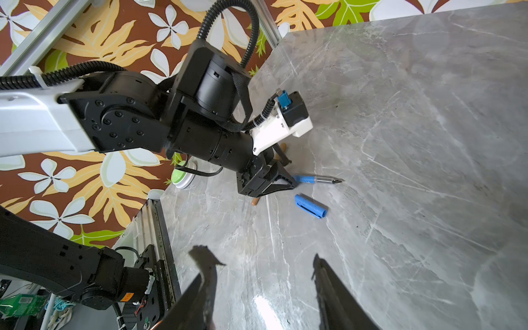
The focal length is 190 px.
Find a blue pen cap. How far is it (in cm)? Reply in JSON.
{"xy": [303, 203], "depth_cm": 30.5}
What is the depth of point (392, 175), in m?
0.259
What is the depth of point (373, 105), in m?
0.328
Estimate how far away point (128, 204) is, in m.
0.640
